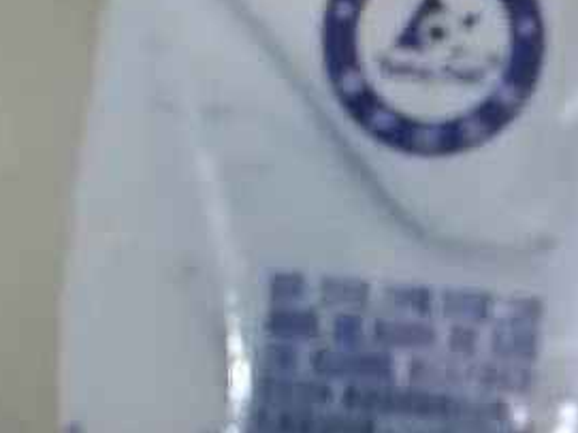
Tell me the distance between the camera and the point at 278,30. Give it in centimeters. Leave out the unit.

7.2

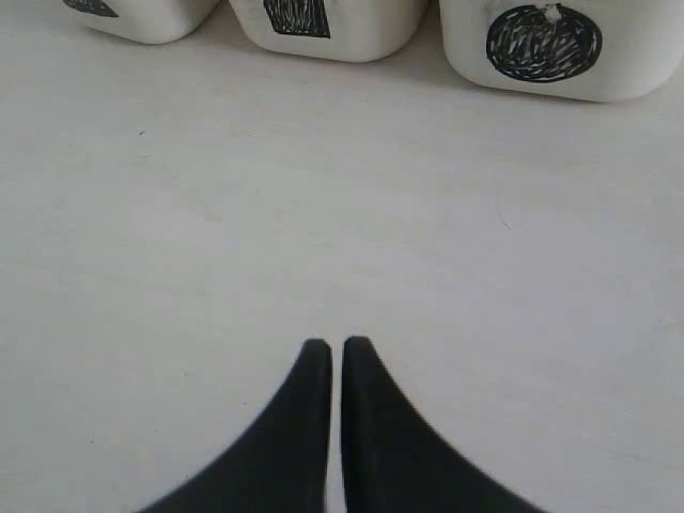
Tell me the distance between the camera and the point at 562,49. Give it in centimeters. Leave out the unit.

33.5

